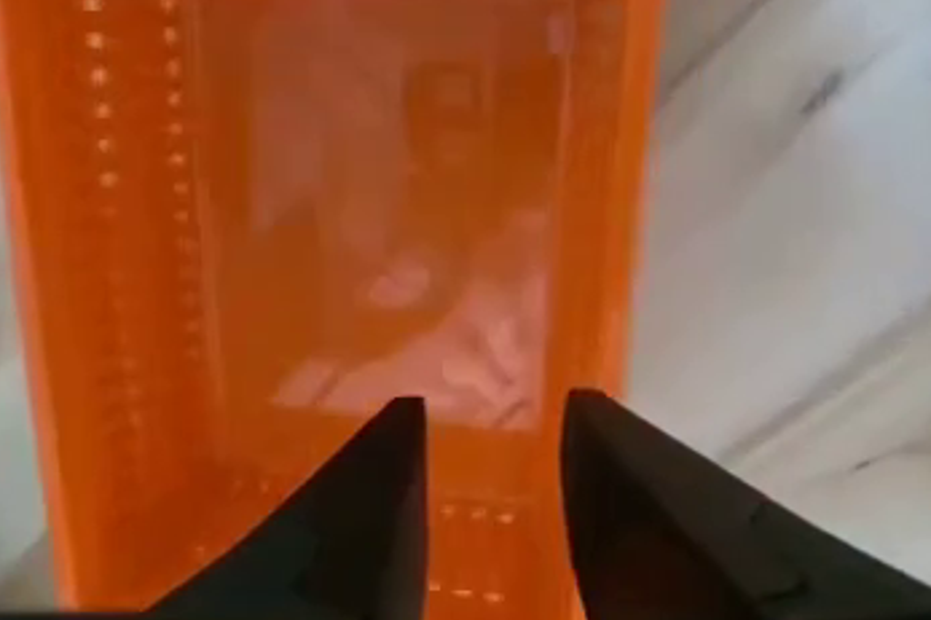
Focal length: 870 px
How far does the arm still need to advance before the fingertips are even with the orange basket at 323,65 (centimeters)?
That'd be 11.6 centimeters.

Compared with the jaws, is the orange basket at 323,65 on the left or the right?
Left.

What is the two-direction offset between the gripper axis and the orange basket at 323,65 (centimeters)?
Move the gripper 3.0 centimeters to the left and 3.1 centimeters up.

